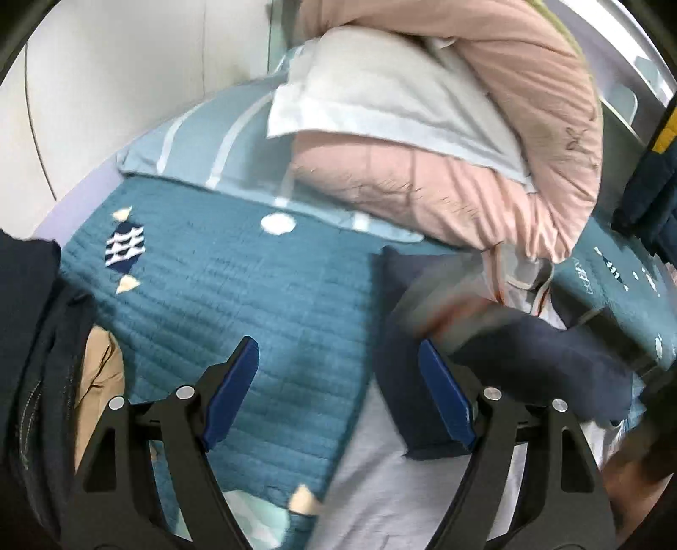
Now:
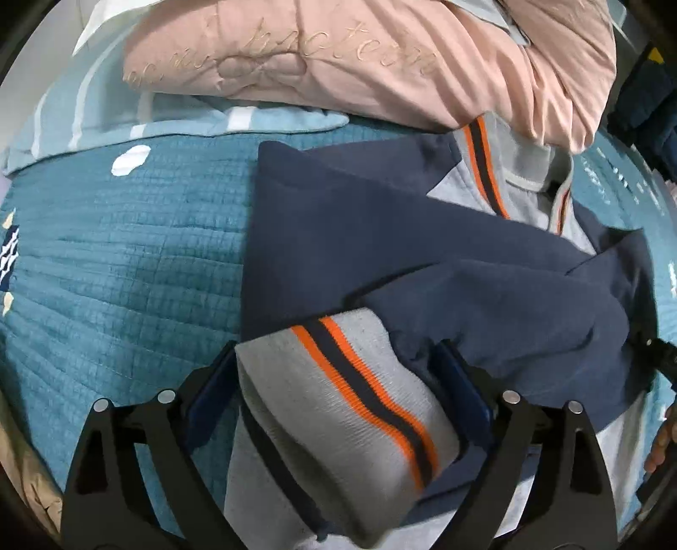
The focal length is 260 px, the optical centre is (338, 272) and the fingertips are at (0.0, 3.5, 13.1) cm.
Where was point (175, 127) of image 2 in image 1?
[313, 211]
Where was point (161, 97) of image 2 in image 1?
[304, 185]
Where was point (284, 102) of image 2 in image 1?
[389, 218]
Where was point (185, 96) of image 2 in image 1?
[323, 192]
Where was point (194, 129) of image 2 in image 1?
[328, 218]
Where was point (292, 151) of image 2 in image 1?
[396, 255]
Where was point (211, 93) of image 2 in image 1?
[344, 199]
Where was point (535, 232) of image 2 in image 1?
[521, 315]
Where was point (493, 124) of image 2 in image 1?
[503, 250]
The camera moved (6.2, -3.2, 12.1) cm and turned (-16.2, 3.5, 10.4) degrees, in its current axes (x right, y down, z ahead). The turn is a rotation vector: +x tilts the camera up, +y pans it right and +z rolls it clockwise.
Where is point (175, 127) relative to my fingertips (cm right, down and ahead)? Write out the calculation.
Match in image 1: (313, 211)
Lens distortion: too large to triangulate
Depth ≈ 15.1 cm
Right of the camera ≈ -12.9 cm
Down from the camera ≈ -11.6 cm
Offset = (right, down, depth) - fingertips = (-12.9, -11.6, 15.1) - (0.0, 3.5, 13.1) = (-12.9, -15.1, 2.0) cm
Would closing now pinch that exact spot? no
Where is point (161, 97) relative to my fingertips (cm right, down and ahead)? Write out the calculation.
Match in image 1: (304, 185)
Lens distortion: too large to triangulate
Depth ≈ 13.9 cm
Right of the camera ≈ -14.7 cm
Down from the camera ≈ -14.5 cm
Offset = (right, down, depth) - fingertips = (-14.7, -14.5, 13.9) - (0.0, 3.5, 13.1) = (-14.7, -18.0, 0.8) cm
Would closing now pinch that exact spot? no
